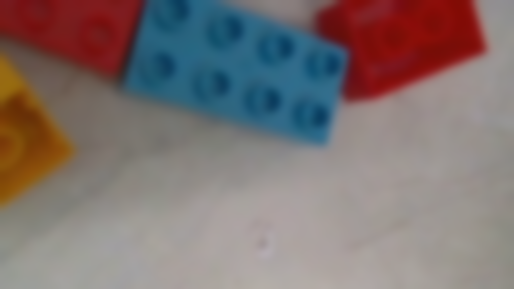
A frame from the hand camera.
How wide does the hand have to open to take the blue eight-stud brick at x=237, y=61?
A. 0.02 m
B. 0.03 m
B.
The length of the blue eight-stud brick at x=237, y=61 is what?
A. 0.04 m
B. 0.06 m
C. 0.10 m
B.
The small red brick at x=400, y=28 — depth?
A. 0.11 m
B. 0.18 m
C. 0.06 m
B.
